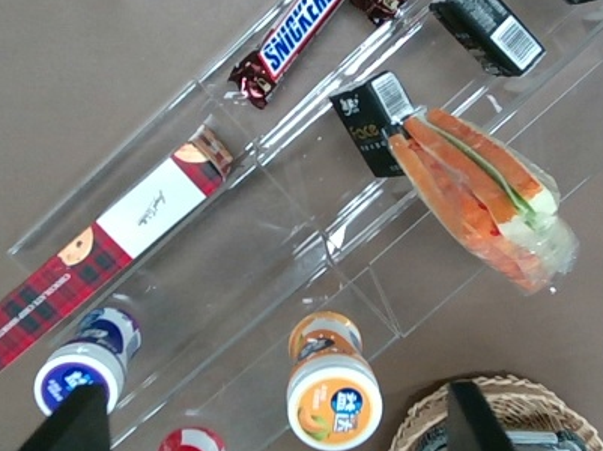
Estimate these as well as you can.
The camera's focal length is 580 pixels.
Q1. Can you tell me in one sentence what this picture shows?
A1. A gripper's view looks down on clear plastic dividers on a brown surface, with a Snickers bar, a plaid-patterned snack box, black boxes, a wrapped sandwich, white-capped containers and part of a wicker basket.

Q2. Along the approach vector, what's the offset from the TCP to the sandwich near (486, 203)?
A2. ~15.1 cm

Q3. How much lateral travel brings the tool tip in line with the sandwich near (486, 203)?
A3. right 9.6 cm

Q4. how much left or right till im lined up with the spot near (337, 393)
A4. right 1.9 cm

Q5. camera view, up or down, to get the fingers pointed at the spot near (337, 393)
A5. down

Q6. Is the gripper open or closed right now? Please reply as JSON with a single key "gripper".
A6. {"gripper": "open"}

